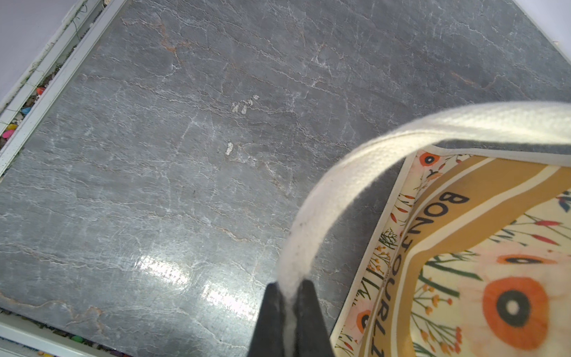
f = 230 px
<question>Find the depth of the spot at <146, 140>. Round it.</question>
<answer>Estimated at 25 centimetres.</answer>
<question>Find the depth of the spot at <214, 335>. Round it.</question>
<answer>Estimated at 28 centimetres.</answer>
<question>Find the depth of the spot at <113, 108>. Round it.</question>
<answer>Estimated at 25 centimetres.</answer>
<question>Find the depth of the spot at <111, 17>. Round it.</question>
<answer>Estimated at 24 centimetres.</answer>
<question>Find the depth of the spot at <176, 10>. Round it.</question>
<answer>Estimated at 26 centimetres.</answer>
